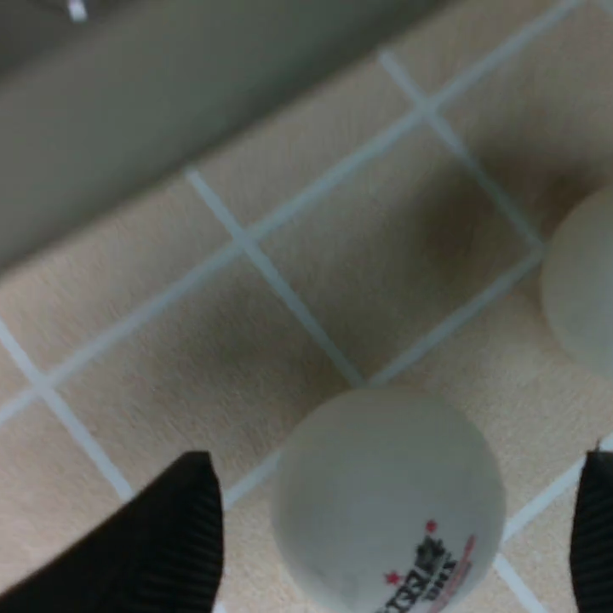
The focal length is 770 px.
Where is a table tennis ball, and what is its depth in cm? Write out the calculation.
Position in the image: (390, 492)
Opposite edges: (272, 501), (504, 501)
Size in pixels = 504 - 272 = 232 px
Physical size ~ 3.8 cm
Distance = focal length * physical size / size in pixels = 770 * 3.8 / 232 = 12.6 cm
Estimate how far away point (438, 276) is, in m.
0.16
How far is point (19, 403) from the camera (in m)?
0.15
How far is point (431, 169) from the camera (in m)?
0.17
